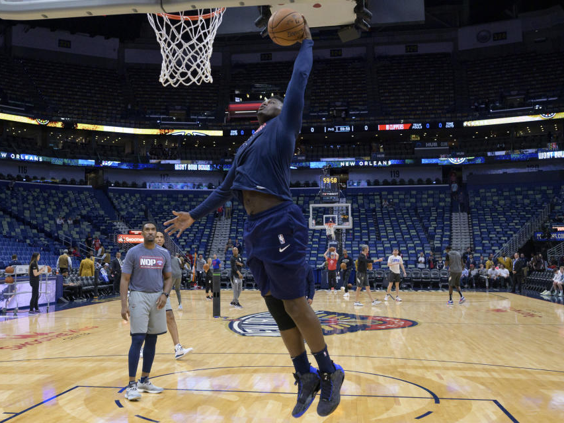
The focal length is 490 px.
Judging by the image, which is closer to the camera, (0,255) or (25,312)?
(25,312)

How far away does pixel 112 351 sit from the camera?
7.14 metres

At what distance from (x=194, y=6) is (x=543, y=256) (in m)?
26.4

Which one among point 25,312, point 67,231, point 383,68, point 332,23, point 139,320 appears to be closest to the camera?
point 139,320

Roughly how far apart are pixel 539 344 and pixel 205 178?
99.4 feet

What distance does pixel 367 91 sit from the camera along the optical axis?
115 feet

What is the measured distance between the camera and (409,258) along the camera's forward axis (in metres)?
25.5

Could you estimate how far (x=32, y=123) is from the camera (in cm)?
3067

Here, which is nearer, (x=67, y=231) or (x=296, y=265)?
(x=296, y=265)

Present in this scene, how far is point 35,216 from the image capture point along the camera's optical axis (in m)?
27.5

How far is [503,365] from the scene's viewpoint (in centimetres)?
597

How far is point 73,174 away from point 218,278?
25.9m

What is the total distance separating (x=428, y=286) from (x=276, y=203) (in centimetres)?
2094

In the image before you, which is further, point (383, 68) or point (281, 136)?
point (383, 68)

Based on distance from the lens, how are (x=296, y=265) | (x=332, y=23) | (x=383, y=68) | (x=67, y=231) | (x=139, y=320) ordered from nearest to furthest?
(x=296, y=265)
(x=139, y=320)
(x=332, y=23)
(x=67, y=231)
(x=383, y=68)

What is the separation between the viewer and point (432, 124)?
3215 cm

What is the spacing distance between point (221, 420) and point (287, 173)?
7.17 ft

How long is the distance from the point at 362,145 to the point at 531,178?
1168 centimetres

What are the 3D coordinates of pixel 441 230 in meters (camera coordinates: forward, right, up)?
(28.54, 9.32, -1.10)

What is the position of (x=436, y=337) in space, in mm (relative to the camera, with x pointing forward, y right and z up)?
(8365, 2641, -2159)

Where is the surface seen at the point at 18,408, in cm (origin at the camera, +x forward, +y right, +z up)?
(420, -227, -170)

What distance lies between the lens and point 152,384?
502 cm

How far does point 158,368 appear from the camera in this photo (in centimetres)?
599
